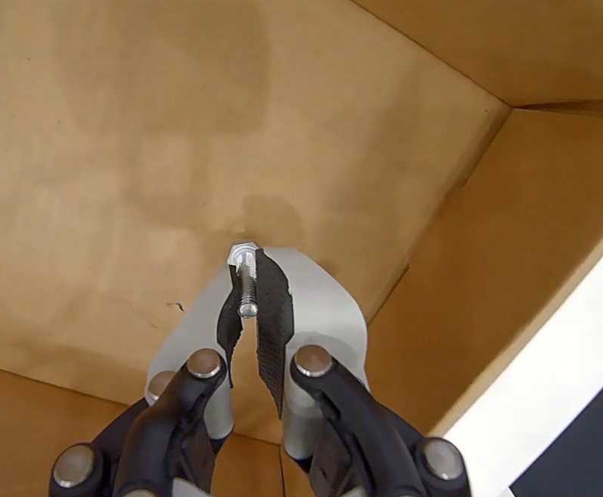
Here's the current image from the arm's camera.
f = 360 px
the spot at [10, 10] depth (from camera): 108 mm
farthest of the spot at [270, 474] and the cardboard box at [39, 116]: the spot at [270, 474]
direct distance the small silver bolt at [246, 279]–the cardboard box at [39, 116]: 92 mm
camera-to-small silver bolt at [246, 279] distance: 131 mm
